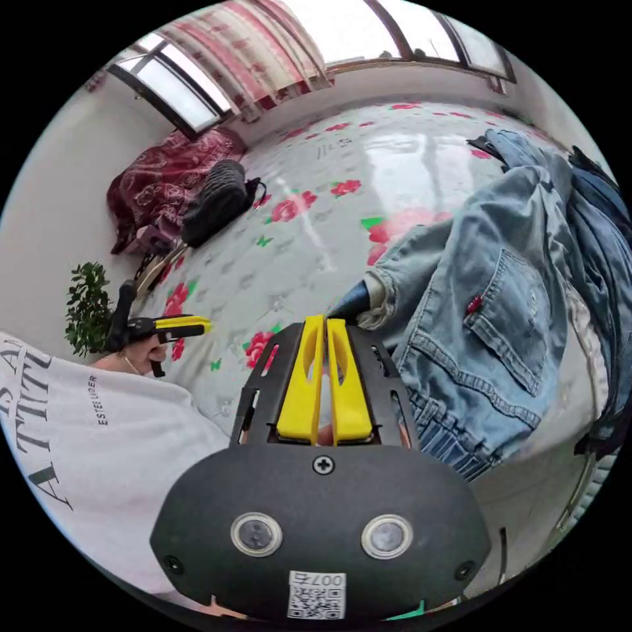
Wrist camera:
closer to camera: pixel (288, 171) or pixel (389, 189)?
Answer:
pixel (389, 189)
In the actual world, pixel (288, 171) is how far from pixel (349, 252)?
Answer:
about 60 cm
Which object has the greater depth, pixel (287, 264) or pixel (349, 252)?
Answer:
pixel (287, 264)
For the log: distance between pixel (355, 271) and pixel (389, 189)?
Answer:
about 26 cm
Between pixel (410, 185) and pixel (287, 264), what's the distance?
Answer:
about 37 cm
So how far away from us is pixel (401, 185) in this picture?
Answer:
about 36 cm
Estimate depth: pixel (355, 271).
Answer:
about 32 cm
